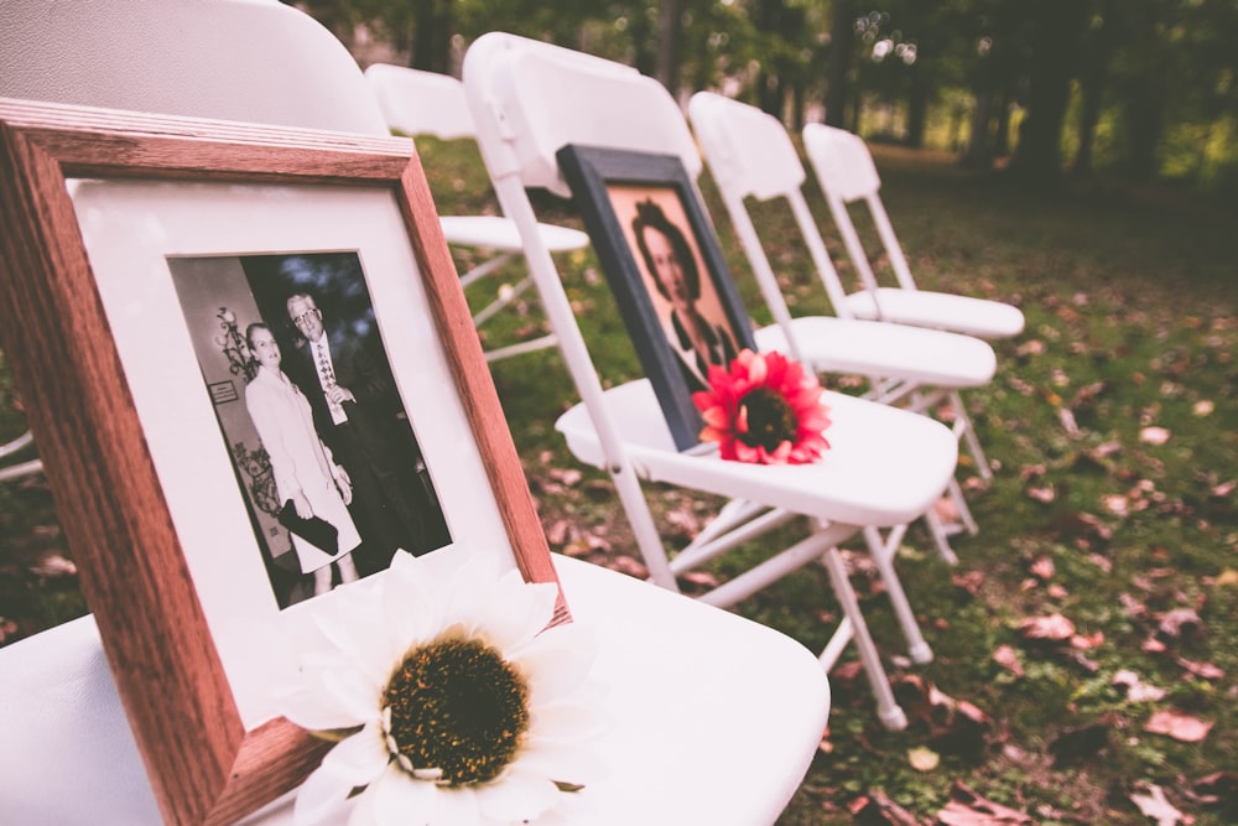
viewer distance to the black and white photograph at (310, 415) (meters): 0.50
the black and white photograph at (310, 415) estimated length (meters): 0.17
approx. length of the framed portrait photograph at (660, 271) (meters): 0.29
